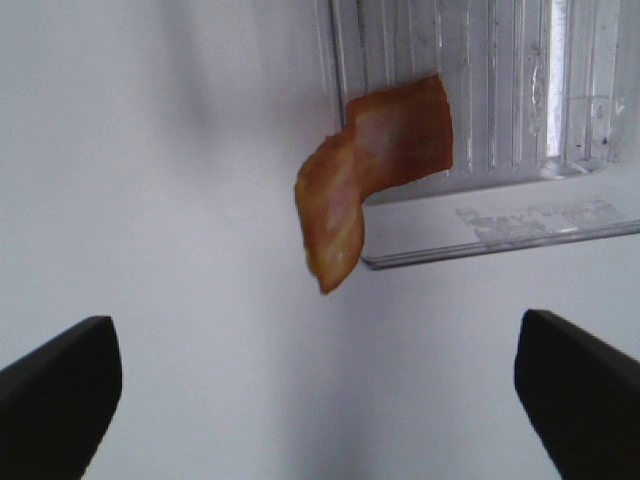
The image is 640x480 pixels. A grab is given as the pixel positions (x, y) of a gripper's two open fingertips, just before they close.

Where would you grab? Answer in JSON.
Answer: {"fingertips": [[267, 205], [389, 190]]}

